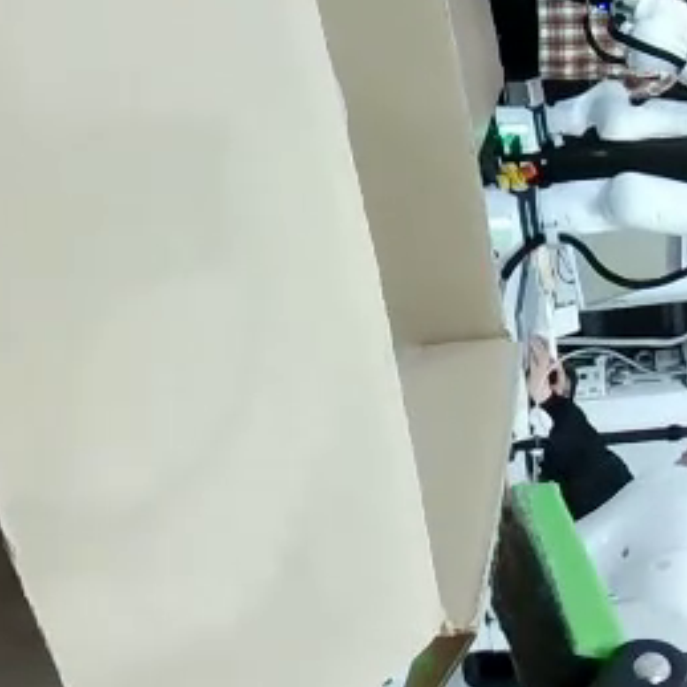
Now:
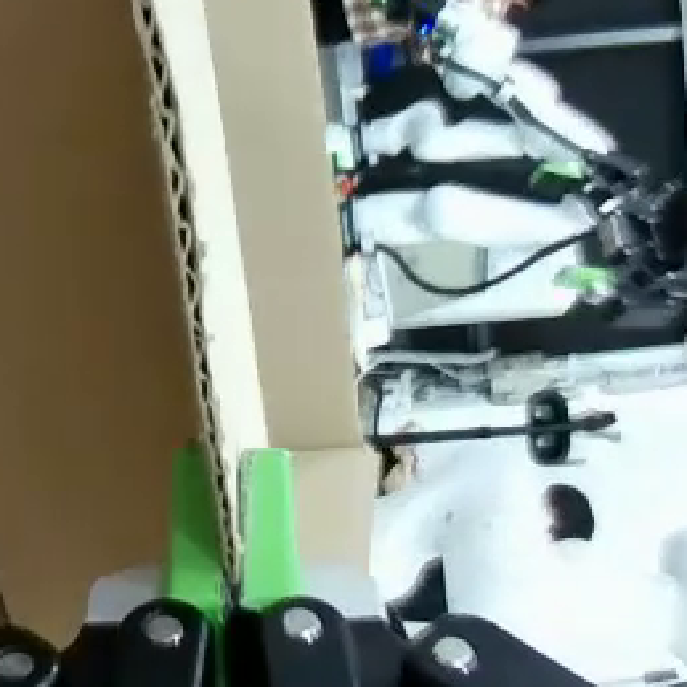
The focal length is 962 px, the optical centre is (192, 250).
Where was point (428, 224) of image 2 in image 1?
[614, 212]
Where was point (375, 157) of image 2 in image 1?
[560, 139]
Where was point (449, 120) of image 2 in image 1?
[635, 100]
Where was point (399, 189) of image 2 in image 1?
[583, 178]
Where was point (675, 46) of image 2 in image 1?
out of view
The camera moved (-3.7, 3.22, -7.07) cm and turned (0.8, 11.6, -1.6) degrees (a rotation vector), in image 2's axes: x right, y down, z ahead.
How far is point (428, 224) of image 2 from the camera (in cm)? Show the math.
In image 1: (614, 212)
Lens distortion: too large to triangulate
Depth by eye ≈ 216.3 cm
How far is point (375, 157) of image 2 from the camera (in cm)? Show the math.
In image 1: (560, 139)
Lens distortion: too large to triangulate
Depth by eye ≈ 257.9 cm
